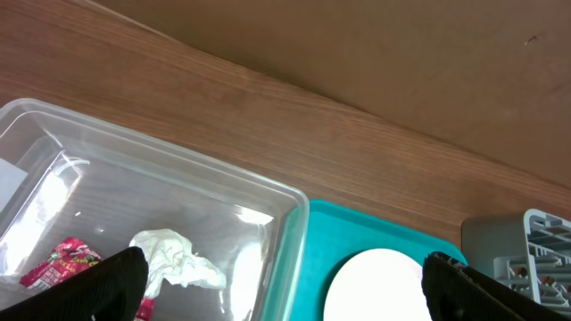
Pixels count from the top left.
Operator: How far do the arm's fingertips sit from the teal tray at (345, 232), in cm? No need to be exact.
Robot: 35
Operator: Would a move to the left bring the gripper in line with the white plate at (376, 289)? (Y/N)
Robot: N
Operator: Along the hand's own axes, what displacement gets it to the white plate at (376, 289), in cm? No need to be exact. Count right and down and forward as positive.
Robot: [13, 27, 22]
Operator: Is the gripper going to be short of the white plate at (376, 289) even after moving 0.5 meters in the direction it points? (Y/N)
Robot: N
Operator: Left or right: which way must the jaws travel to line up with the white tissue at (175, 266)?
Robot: left
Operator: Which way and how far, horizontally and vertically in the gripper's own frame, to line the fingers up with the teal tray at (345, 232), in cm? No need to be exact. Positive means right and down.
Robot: [9, 21]
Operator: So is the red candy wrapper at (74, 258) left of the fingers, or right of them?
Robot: left
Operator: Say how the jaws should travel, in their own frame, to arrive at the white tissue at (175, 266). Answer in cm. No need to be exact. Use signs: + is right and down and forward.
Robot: [-12, 17, 16]
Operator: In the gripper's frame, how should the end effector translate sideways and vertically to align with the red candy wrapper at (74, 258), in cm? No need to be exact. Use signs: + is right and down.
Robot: [-22, 15]
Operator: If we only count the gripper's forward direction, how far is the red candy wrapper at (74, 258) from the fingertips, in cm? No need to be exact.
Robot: 16
